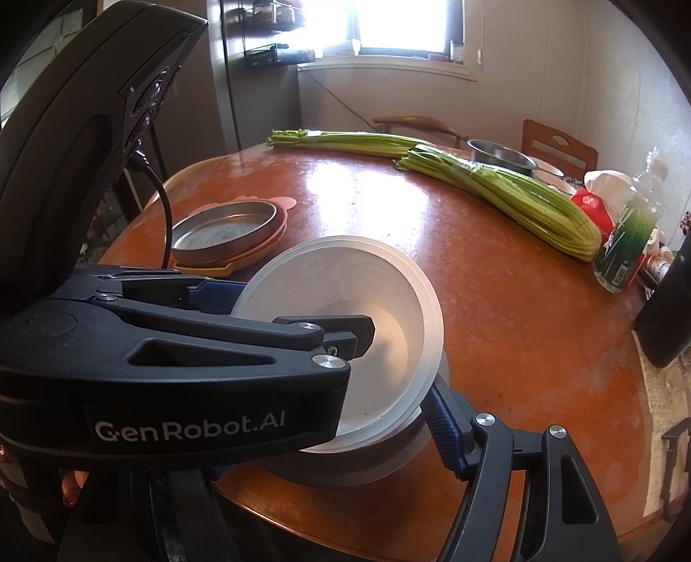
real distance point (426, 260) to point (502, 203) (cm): 20
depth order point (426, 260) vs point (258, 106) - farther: point (258, 106)
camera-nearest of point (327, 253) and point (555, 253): point (327, 253)
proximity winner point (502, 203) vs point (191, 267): point (191, 267)
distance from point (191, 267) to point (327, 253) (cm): 18
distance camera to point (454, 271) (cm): 28
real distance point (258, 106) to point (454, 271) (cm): 112
